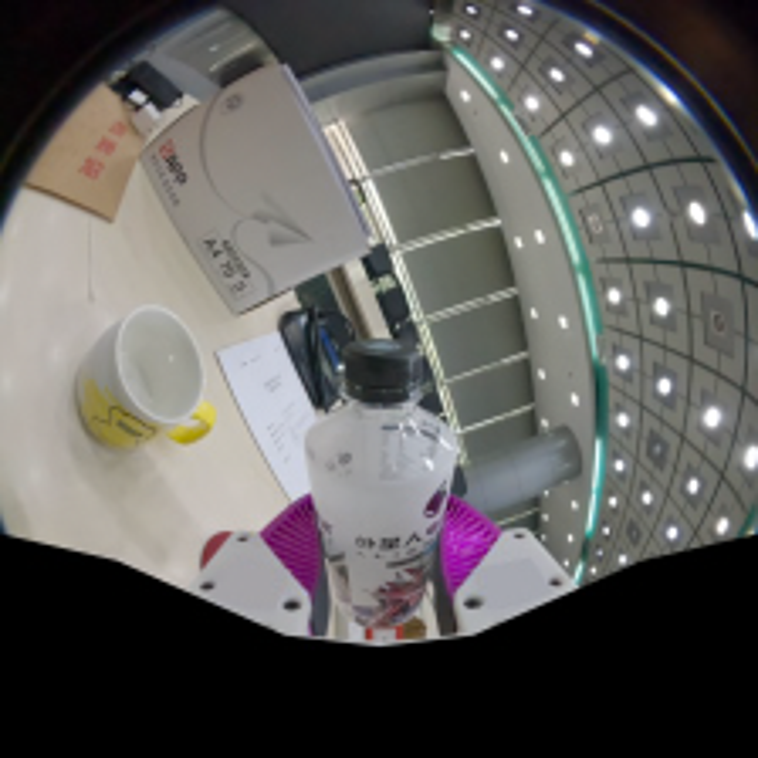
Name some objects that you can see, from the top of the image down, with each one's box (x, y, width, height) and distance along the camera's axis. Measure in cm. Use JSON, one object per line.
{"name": "white paper box", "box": [142, 64, 227, 251], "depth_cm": 26.5}
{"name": "white paper sheet", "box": [217, 332, 98, 169], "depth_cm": 42.2}

